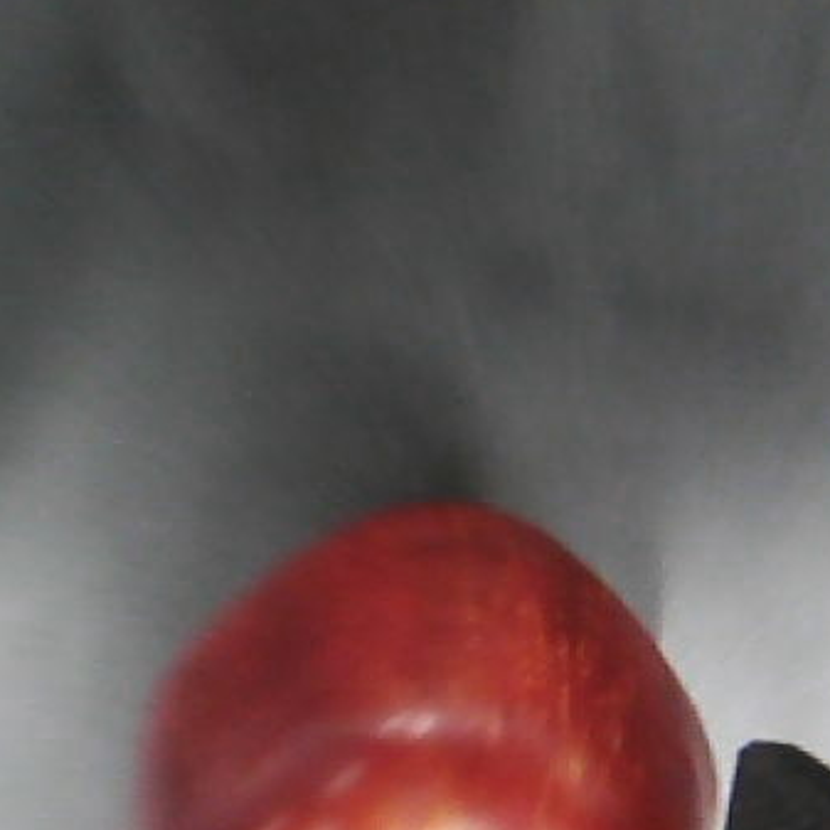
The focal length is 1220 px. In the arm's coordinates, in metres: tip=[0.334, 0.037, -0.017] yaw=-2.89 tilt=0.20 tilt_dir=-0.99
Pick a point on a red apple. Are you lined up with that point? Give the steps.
Red apple: at (434, 784)
Where the gripper would land: (356, 802)
Offset right in the picture ≈ 0.008 m
Offset up in the picture ≈ 0.002 m
Picture right, in the arm's axes = (cos(yaw), sin(yaw)) = (cos(-2.89), sin(-2.89)) = (-0.969, -0.249)
Picture up, in the arm's axes = (-sin(yaw), cos(yaw)) = (0.249, -0.969)
Move = offset right · picture right + offset up · picture up = 0.008 · (-0.969, -0.249) + 0.002 · (0.249, -0.969) = (-0.007, -0.004) m
Goal = tip + move = (0.334, 0.037) + (-0.007, -0.004) = (0.327, 0.033) m
Distance to move = √((-0.007)² + (-0.004)²) = 0.008 m
Lined up (within 0.02 m)? 0.008 < 0.02, so yes
